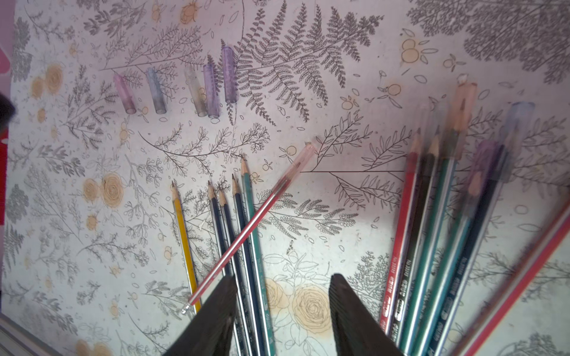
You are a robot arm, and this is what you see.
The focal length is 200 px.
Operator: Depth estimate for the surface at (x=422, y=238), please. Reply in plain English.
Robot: From the viewpoint of this photo, the surface at (x=422, y=238) is 14.4 centimetres away.
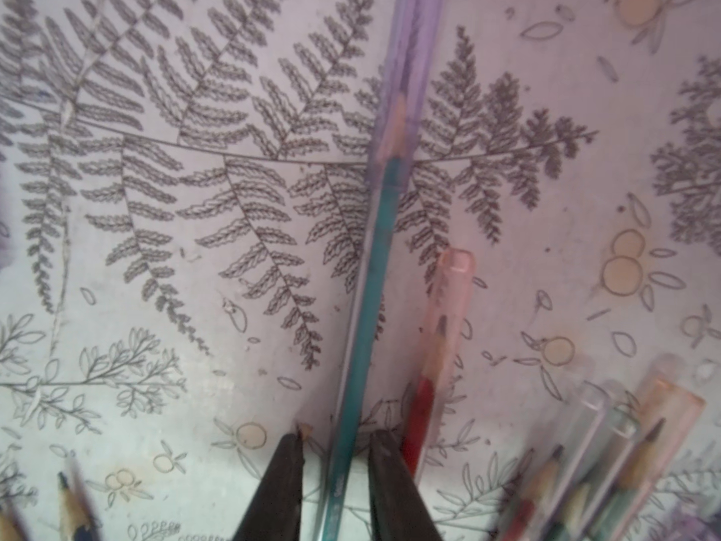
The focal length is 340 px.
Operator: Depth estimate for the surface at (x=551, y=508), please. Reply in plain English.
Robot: From the viewpoint of this photo, the surface at (x=551, y=508) is 10.3 centimetres away.
